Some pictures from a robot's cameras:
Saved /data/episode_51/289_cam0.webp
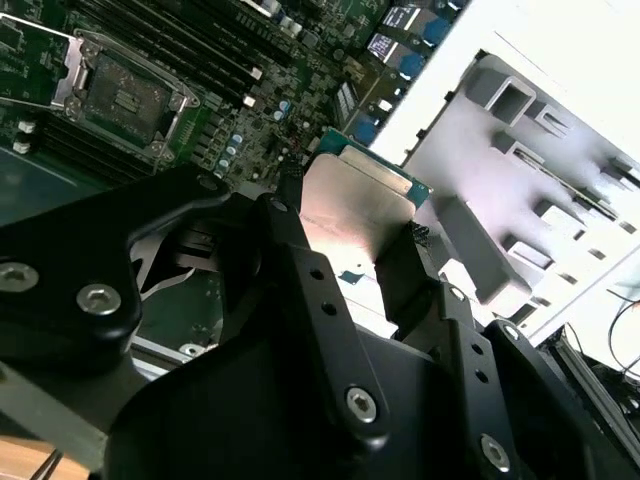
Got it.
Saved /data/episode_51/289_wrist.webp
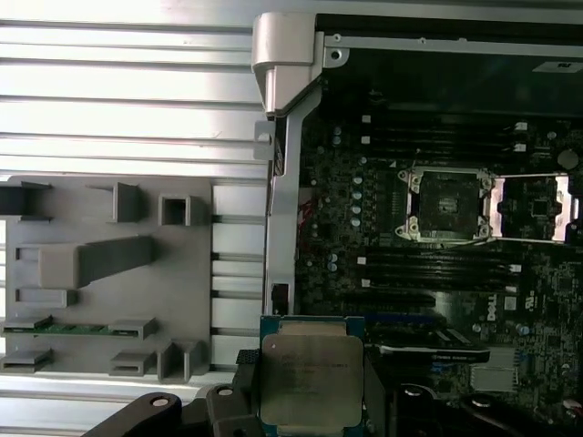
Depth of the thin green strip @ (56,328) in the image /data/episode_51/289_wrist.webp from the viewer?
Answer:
0.364 m
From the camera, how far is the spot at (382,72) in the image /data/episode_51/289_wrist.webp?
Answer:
0.255 m
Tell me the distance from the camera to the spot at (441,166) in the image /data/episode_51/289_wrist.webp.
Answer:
0.355 m
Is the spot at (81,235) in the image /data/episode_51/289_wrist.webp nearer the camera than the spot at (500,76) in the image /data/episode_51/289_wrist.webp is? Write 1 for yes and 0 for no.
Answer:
0
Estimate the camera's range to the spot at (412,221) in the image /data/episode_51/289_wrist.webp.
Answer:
0.356 m
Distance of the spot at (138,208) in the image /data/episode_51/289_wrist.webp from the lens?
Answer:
0.377 m
